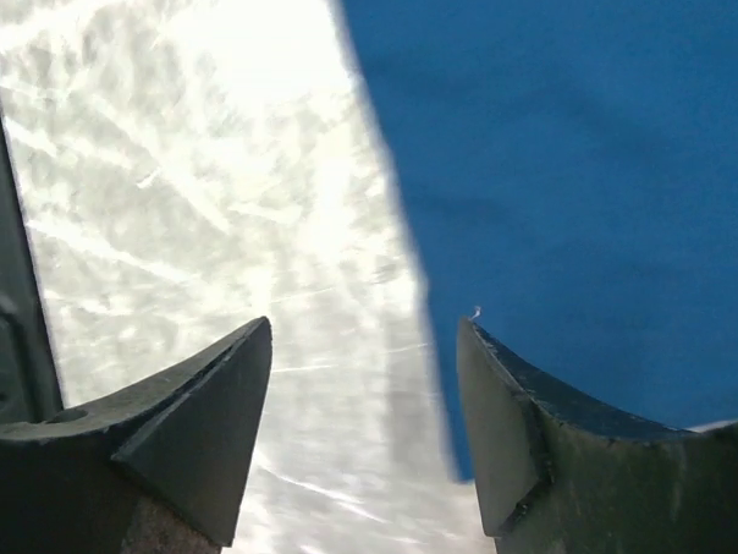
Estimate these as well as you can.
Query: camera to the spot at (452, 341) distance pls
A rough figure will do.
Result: 10 in
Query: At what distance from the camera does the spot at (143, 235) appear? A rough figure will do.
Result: 10 in
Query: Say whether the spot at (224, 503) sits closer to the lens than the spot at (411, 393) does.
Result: yep
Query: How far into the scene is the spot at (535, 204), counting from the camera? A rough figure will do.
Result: 10 in
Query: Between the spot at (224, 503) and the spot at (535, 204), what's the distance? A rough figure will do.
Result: 8 in
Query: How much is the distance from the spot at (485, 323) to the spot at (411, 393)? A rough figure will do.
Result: 2 in
